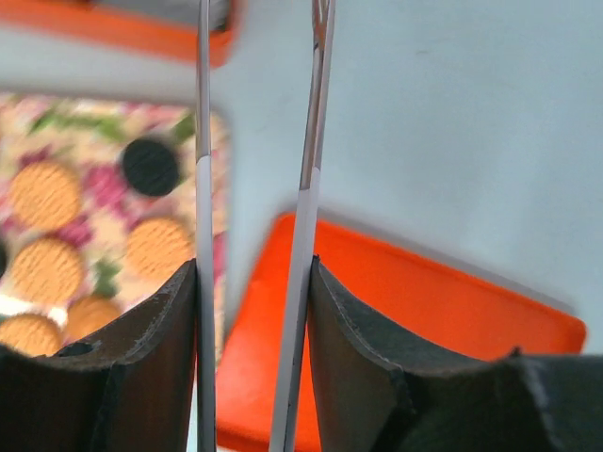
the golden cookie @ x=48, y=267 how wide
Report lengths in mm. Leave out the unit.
50

